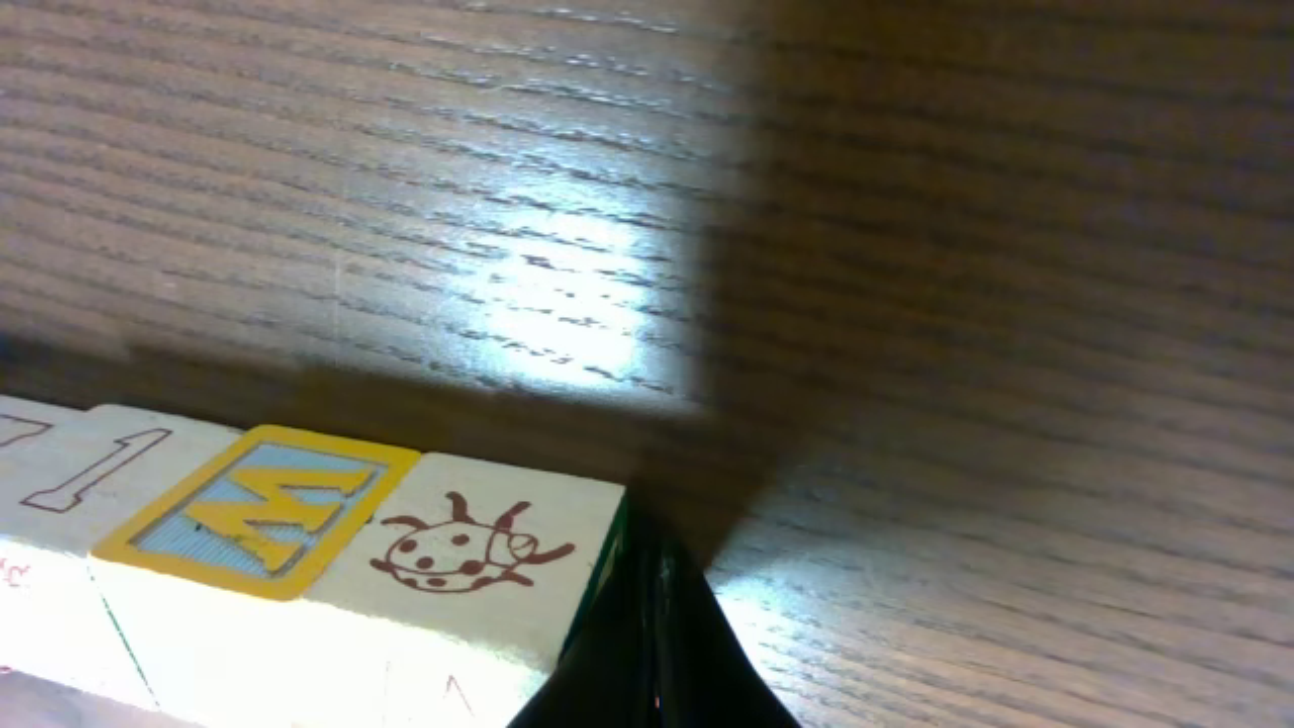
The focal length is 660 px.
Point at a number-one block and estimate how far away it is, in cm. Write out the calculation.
Location: (91, 462)
Edge pixels: (43, 676), (122, 406)
Apparent size = sqrt((122 - 43)^2 + (676 - 406)^2) = 281 px
True size ≈ 4.4 cm
Distance = focal length * true size / apparent size = 660 * 4.4 / 281 = 10.3 cm
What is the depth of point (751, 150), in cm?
6.7
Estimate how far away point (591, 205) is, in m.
0.073
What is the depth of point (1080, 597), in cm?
8.1
